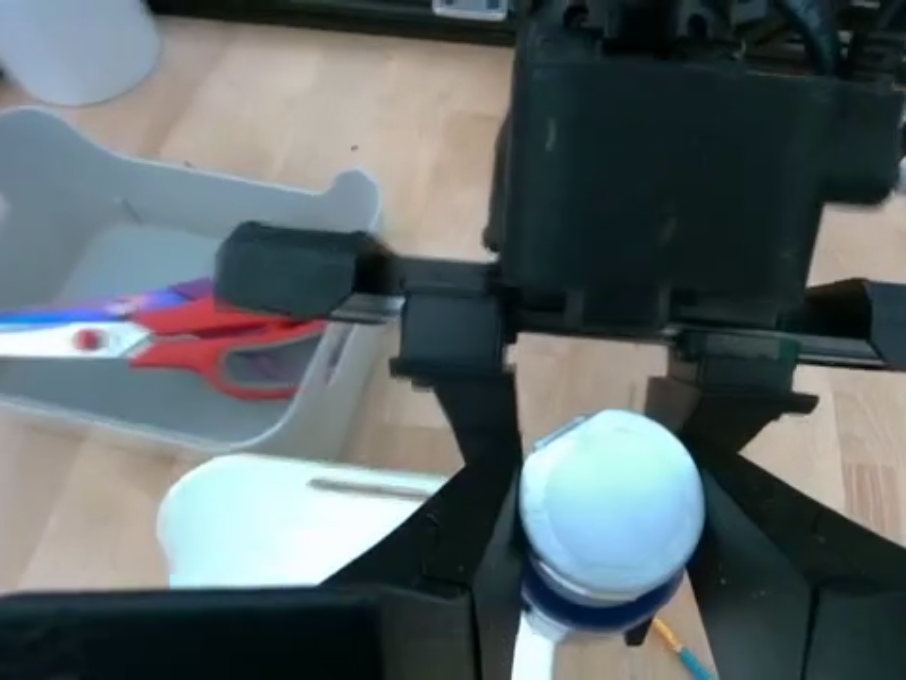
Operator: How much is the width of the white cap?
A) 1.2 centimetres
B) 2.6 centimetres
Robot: B) 2.6 centimetres
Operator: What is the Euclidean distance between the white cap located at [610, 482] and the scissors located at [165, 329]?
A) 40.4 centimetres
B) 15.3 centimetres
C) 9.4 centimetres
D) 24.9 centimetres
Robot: D) 24.9 centimetres
